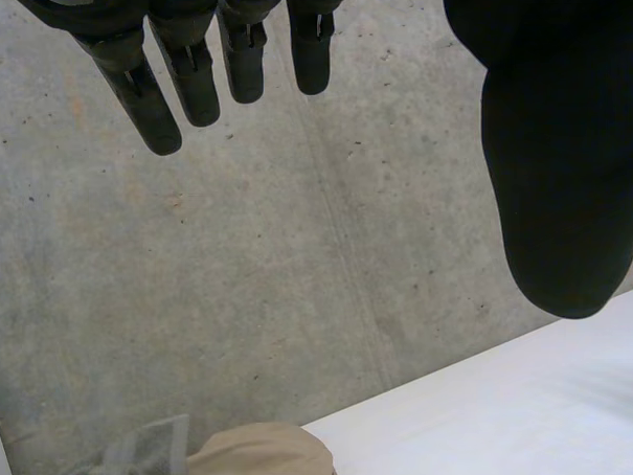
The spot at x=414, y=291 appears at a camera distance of 72.4 centimeters.
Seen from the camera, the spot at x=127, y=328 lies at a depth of 63.1 centimeters.
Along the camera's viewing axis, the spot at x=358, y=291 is 70.5 centimeters out.
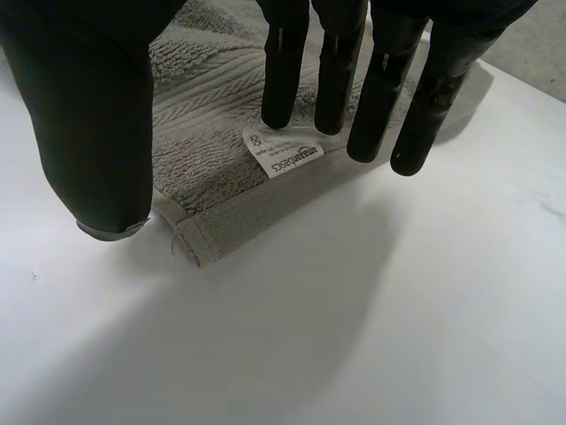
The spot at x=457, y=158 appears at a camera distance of 25.8 centimeters.
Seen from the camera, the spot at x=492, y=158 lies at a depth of 27.6 centimeters.
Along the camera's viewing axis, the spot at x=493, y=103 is 38.5 centimeters out.
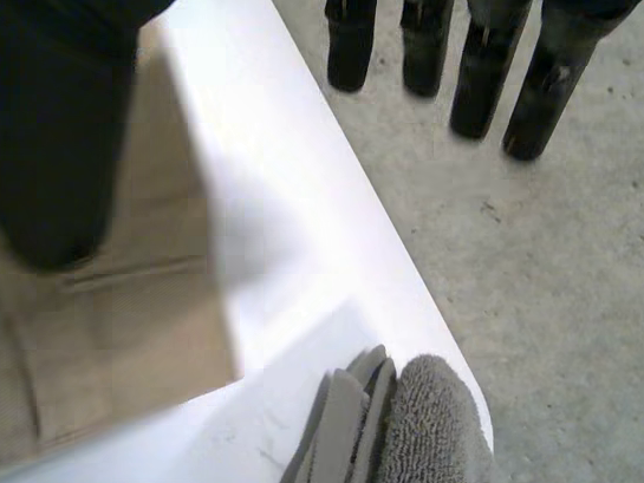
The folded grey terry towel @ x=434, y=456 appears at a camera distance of 21.8 centimeters.
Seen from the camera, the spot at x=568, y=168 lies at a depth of 48.7 centimeters.
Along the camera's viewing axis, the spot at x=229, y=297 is 22.8 centimeters out.
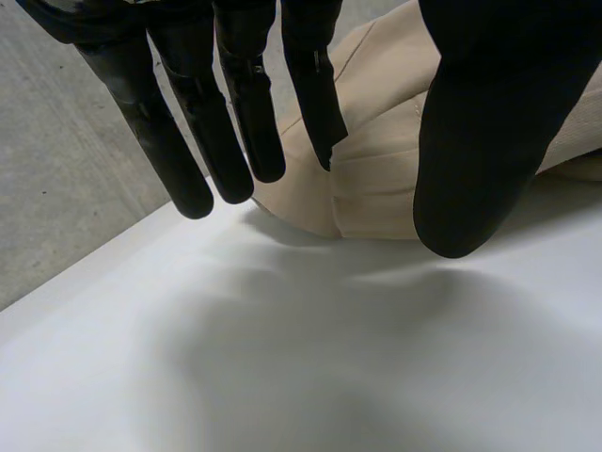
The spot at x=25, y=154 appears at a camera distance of 41.8 centimeters.
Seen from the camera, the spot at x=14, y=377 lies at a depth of 20.2 centimeters.
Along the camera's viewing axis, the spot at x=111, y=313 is 22.5 centimeters out.
